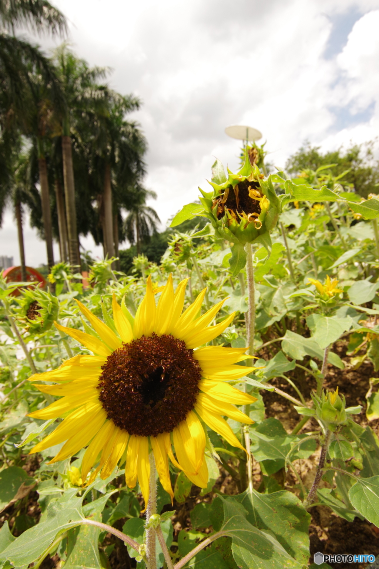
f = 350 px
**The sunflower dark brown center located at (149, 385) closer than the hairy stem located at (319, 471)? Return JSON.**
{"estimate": true}

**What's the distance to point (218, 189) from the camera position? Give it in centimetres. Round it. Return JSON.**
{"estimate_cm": 34}

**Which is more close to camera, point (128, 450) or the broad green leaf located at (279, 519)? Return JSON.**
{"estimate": "point (128, 450)"}

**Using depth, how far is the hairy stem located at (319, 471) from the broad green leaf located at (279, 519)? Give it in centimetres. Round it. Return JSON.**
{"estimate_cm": 7}

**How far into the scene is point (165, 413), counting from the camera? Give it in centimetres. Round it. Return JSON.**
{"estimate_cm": 30}

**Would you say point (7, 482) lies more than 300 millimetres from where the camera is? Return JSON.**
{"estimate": true}

